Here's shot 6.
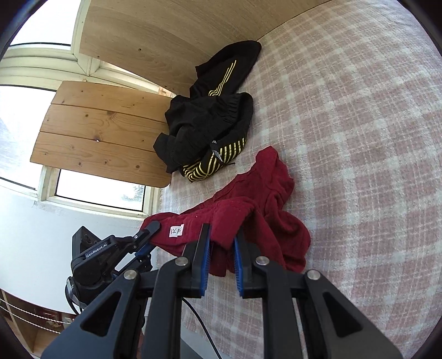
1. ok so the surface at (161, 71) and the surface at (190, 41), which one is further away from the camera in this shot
the surface at (161, 71)
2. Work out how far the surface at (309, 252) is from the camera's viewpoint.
136 millimeters
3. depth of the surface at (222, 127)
244 millimeters
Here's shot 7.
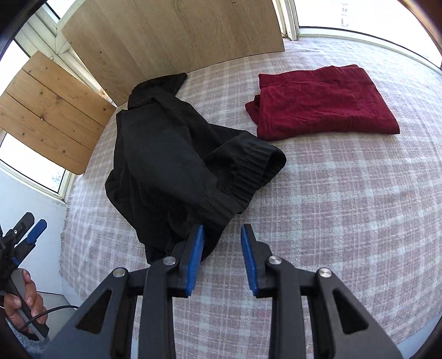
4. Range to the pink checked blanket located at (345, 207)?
150 millimeters
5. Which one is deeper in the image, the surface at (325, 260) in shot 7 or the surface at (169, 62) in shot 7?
the surface at (169, 62) in shot 7
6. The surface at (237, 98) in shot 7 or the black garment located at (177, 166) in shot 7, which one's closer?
the black garment located at (177, 166) in shot 7
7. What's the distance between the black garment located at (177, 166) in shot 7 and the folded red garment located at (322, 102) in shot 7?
206 millimeters
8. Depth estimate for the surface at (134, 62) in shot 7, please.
330 millimeters
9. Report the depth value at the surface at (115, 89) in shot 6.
360 millimeters
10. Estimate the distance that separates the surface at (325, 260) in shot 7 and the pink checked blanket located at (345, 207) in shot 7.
61 millimeters
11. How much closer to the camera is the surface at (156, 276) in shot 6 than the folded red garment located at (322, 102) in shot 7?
115 millimeters
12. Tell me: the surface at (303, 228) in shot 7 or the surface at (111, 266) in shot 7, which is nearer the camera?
the surface at (303, 228) in shot 7
